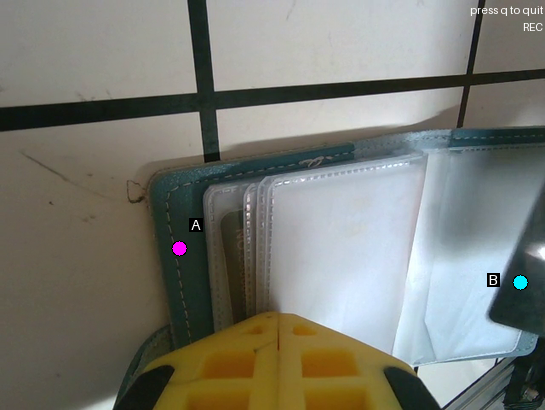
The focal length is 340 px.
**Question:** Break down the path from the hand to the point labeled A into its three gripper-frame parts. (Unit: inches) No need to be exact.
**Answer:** 1 inch to the left, 1 inch up, 0 inches back

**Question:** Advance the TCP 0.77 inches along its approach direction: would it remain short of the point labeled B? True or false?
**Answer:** true

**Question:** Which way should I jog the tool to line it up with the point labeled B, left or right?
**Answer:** right

